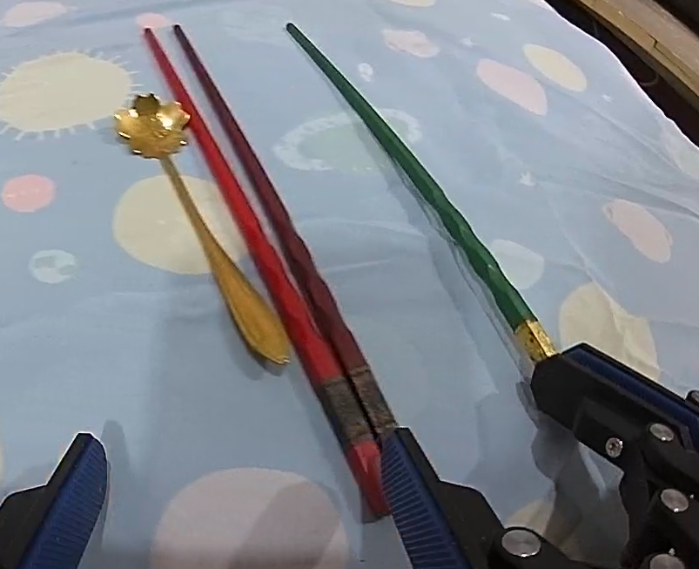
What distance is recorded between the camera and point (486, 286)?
7.43 inches

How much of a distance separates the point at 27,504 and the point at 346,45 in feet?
0.854

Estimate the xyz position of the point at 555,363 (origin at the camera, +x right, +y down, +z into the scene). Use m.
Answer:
(0.062, 0.022, 0.150)

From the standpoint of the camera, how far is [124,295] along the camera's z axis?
0.481 feet

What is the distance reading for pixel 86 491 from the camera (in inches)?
3.71

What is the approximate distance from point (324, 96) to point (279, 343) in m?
0.132

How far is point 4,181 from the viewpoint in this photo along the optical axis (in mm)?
157

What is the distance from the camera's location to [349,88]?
0.781ft

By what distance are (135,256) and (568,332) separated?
0.153 meters

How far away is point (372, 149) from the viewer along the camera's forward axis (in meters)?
0.217

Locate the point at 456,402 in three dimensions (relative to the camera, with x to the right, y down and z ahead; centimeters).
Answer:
(3.3, 3.5, 15.8)

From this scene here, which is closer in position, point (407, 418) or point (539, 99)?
point (407, 418)

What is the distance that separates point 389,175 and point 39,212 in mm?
131

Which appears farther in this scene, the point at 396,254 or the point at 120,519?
the point at 396,254

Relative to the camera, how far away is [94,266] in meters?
0.149

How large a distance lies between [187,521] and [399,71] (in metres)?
0.234

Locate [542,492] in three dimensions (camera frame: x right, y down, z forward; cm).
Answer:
(6.1, 6.1, 14.7)

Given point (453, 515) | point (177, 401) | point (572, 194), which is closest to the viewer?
point (453, 515)

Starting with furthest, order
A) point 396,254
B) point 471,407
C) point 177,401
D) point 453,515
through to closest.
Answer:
1. point 396,254
2. point 471,407
3. point 177,401
4. point 453,515

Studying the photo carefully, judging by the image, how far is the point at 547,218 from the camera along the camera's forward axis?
0.224 metres

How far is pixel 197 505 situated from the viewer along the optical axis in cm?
11.9

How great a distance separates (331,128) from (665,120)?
1.009 feet

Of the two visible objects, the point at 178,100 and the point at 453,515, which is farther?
the point at 178,100
